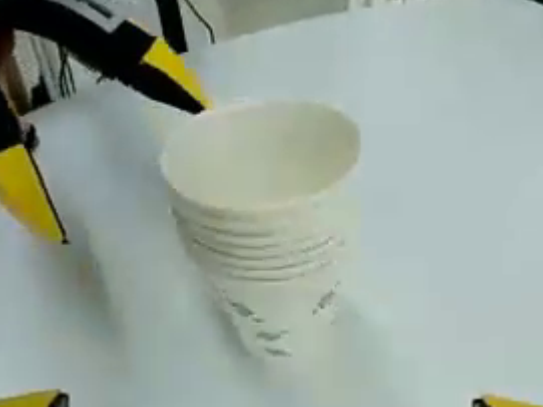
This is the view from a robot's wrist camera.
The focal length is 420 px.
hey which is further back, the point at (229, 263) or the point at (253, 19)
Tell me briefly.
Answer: The point at (253, 19) is the more distant one.
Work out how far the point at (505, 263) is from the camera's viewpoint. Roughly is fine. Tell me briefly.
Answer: Depth: 0.24 m.
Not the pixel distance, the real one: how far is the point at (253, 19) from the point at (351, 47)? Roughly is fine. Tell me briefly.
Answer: My estimate is 2.69 m.
